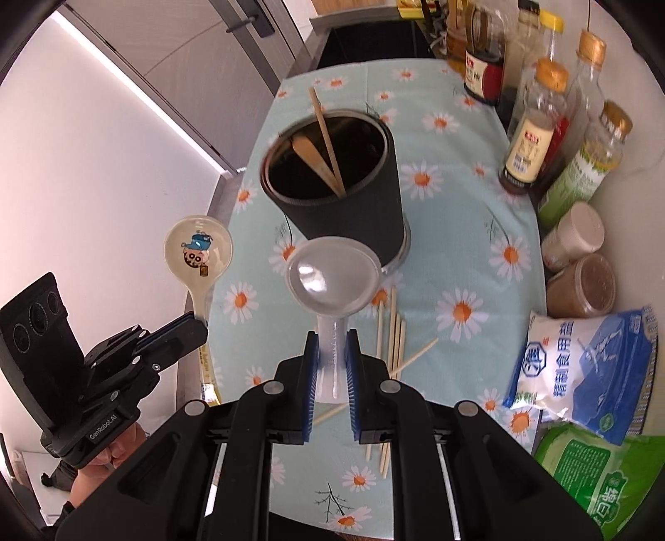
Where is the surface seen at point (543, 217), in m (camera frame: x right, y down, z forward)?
(0.273, -0.075, 0.235)

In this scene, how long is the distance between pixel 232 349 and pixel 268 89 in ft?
4.060

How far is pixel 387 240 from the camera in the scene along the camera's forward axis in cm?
24.1

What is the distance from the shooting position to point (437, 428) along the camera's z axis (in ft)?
0.216

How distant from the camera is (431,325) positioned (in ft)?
0.872

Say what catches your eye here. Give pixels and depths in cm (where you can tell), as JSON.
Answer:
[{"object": "holder", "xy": [345, 200], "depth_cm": 15.8}, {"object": "blue salt bag", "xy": [590, 362]}, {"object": "green bag", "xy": [603, 475]}, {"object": "white plastic spoon", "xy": [333, 279], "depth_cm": 11.7}, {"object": "wooden chopstick", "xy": [326, 137], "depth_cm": 19.8}, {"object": "daisy tablecloth", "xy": [457, 258], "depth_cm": 27.6}]

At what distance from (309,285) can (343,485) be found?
279 mm

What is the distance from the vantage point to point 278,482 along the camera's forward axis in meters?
0.256

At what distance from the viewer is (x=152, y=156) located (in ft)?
3.575

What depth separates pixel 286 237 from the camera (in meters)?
0.356

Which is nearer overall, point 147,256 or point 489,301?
point 489,301

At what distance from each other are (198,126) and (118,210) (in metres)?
0.696

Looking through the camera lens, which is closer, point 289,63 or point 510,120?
point 510,120

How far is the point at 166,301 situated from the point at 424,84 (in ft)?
5.267

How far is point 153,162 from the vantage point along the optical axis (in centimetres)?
111.3

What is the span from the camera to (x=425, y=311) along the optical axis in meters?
0.273

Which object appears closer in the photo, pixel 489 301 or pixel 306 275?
pixel 306 275

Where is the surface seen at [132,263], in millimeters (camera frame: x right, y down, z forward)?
(-1062, -71, 1075)
